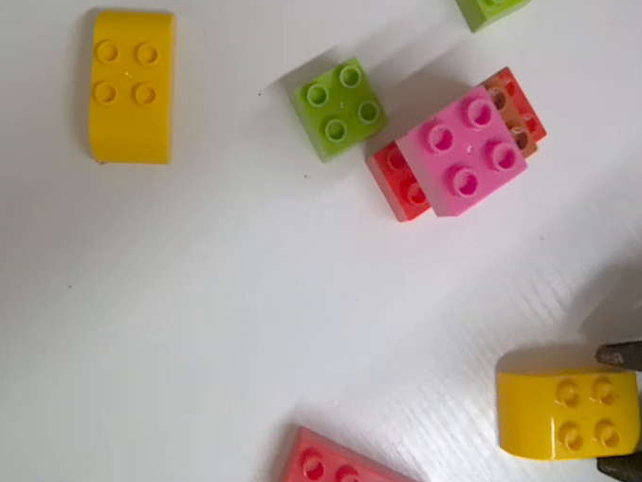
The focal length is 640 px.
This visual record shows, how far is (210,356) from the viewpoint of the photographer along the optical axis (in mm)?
278

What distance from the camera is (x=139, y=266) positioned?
10.81 inches

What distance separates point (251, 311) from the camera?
27.9cm

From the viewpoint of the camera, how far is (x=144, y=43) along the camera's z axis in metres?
0.256

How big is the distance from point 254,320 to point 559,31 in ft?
0.627

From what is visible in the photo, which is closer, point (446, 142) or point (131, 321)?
point (446, 142)

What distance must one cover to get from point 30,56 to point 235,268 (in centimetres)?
12.4

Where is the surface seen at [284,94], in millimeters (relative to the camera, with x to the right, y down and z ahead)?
(-17, -63, 282)

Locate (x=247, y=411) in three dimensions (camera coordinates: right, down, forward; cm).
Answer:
(-3.1, 6.6, 27.9)

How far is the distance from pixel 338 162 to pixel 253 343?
0.082 meters

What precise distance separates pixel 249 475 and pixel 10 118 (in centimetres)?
17.5

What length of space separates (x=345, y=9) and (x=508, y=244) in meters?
0.126

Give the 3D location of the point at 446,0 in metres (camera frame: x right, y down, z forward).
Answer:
(0.059, -0.107, 0.290)

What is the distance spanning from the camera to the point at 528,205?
0.293 m

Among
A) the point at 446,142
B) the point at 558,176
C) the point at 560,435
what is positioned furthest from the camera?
the point at 558,176

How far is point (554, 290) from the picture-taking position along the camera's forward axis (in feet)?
0.965

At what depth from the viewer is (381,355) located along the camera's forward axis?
285mm

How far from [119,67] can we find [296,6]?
0.083 meters

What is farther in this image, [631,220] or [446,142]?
[631,220]

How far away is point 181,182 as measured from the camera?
277 mm

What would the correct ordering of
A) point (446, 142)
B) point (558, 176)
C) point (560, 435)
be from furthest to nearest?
point (558, 176) > point (560, 435) > point (446, 142)

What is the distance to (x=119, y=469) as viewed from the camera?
10.77 inches
